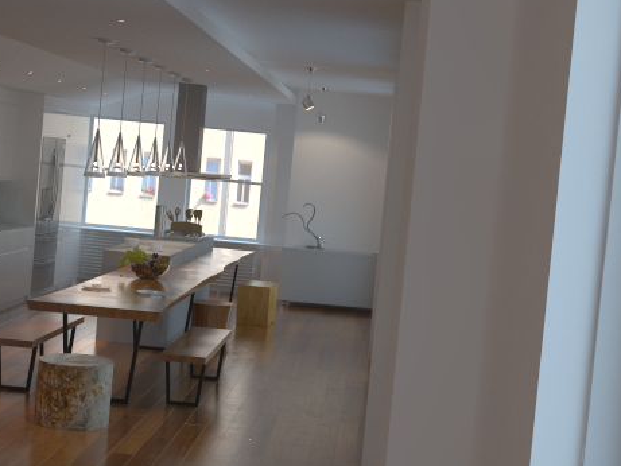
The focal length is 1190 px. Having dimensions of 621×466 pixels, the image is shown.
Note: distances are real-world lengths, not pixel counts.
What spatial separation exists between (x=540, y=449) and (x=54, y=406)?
21.8ft

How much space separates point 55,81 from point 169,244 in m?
2.04

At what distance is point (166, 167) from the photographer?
1151 cm

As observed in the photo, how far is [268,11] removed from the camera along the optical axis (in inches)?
296

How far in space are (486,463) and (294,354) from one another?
9.63m

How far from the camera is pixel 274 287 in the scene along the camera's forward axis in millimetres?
13161

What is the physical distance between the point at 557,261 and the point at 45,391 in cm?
671

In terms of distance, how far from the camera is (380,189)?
15.1 m

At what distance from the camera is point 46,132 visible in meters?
13.5

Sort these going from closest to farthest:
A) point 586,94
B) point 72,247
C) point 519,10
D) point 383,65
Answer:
1. point 586,94
2. point 519,10
3. point 383,65
4. point 72,247

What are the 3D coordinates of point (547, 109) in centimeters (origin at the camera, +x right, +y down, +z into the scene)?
(26, -13, 129)

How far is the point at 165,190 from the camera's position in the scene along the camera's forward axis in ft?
51.9

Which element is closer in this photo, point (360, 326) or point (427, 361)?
point (427, 361)

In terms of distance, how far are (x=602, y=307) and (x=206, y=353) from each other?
7412 millimetres

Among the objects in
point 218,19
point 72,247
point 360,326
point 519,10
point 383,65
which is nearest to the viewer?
point 519,10

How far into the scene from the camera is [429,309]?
179 centimetres

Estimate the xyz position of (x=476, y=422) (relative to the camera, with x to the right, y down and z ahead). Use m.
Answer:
(0.24, 0.28, 1.75)

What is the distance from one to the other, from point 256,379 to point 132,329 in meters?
1.74

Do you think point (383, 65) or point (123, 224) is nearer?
point (383, 65)

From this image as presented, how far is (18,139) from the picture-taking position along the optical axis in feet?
43.5

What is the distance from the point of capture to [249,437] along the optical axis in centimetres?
771

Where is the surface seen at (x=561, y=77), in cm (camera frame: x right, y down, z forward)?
(26, -16, 121)

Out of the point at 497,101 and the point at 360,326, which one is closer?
the point at 497,101
